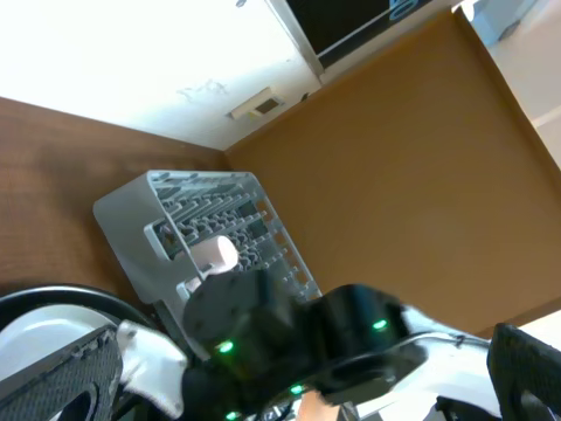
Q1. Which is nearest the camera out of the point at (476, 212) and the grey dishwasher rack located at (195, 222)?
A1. grey dishwasher rack located at (195, 222)

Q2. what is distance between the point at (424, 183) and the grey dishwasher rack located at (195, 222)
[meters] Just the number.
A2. 0.634

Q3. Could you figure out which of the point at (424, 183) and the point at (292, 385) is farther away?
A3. point at (424, 183)

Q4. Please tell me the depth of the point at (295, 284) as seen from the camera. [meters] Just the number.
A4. 0.973

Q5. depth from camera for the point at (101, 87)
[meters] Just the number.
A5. 0.625

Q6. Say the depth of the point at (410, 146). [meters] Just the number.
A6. 1.037

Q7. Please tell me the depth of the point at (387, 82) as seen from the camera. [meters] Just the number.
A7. 1.053

